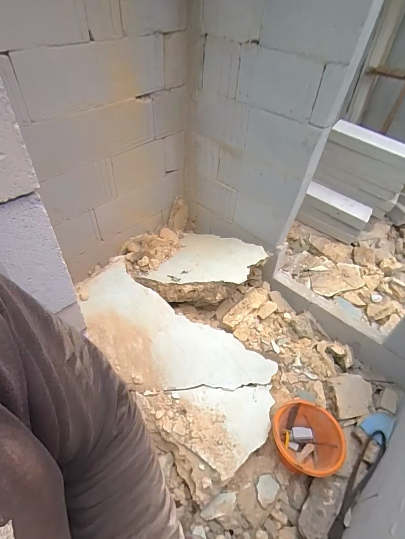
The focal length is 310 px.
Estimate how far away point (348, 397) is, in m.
1.284
